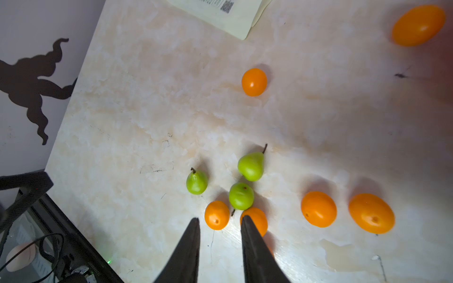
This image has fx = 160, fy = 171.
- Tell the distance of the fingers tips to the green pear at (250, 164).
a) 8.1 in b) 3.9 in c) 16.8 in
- b) 3.9 in
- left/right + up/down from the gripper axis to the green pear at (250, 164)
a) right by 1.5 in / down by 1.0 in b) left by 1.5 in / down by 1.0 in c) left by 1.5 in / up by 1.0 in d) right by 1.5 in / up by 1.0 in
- a) right by 1.5 in / down by 1.0 in
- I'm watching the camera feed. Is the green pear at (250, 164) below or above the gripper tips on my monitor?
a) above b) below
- a) above
